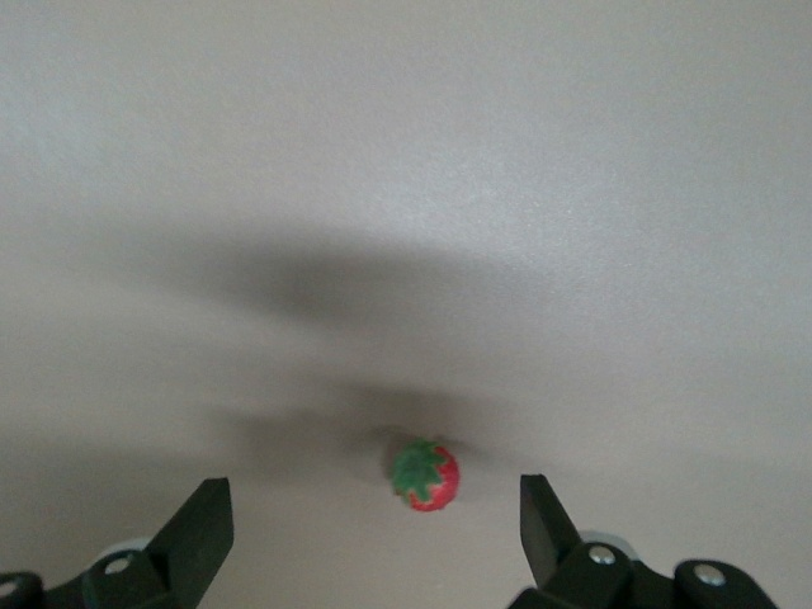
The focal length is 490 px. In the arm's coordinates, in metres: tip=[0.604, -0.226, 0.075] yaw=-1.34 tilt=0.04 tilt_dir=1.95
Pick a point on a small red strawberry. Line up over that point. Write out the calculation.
Small red strawberry: at (424, 468)
Spot straight below the gripper: (391, 409)
Error right in the image ≈ 0.016 m
Error up in the image ≈ -0.019 m
Image right, in the arm's axes = (cos(yaw), sin(yaw)) = (cos(-1.34), sin(-1.34)) = (0.229, -0.973)
Image up, in the arm's axes = (-sin(yaw), cos(yaw)) = (0.973, 0.229)
Move = error right × image right + error up × image up = 0.016 × (0.229, -0.973) + (-0.019) × (0.973, 0.229) = (-0.015, -0.020) m
Target = tip + move = (0.604, -0.226) + (-0.015, -0.020) = (0.589, -0.246) m
Length of the move = √((-0.015)² + (-0.020)²) = 0.025 m
Lined up before the move (within 0.02 m)? 0.025 ≥ 0.02, so no
